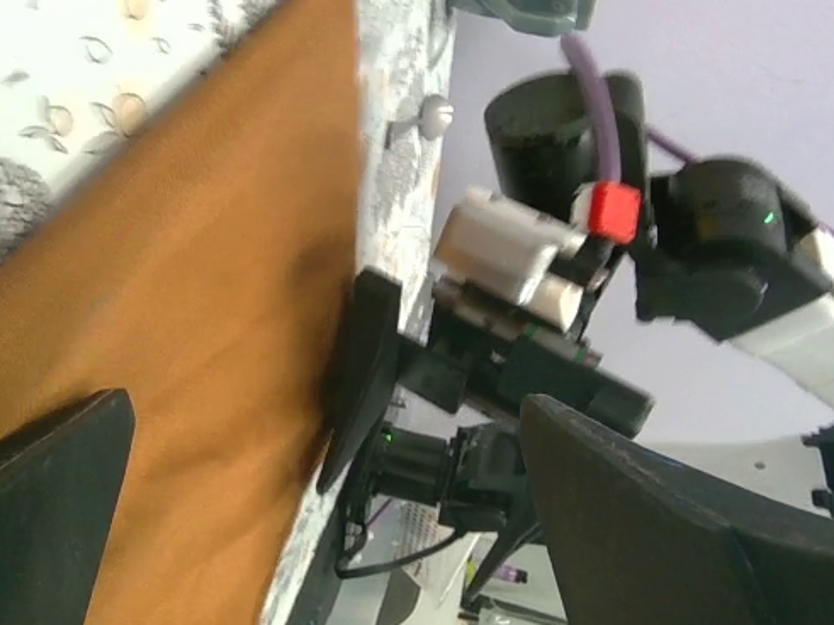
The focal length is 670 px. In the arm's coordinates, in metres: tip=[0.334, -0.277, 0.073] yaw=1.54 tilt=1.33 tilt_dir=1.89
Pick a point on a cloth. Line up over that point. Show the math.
Cloth: pixel (185, 284)
Where the gripper would land: (137, 374)
Error right in the picture ≈ 0.026 m
Error up in the picture ≈ 0.012 m
Picture right, in the arm's axes = (cos(yaw), sin(yaw)) = (cos(1.54), sin(1.54)) = (0.031, 1.000)
Picture up, in the arm's axes = (-sin(yaw), cos(yaw)) = (-1.000, 0.031)
Move = error right × picture right + error up × picture up = 0.026 × (0.031, 1.000) + 0.012 × (-1.000, 0.031) = (-0.011, 0.026) m
Target = tip + move = (0.334, -0.277) + (-0.011, 0.026) = (0.323, -0.251) m
Distance to move = √((-0.011)² + 0.026²) = 0.028 m
Lined up before the move (within 0.02 m)? 0.028 ≥ 0.02, so no
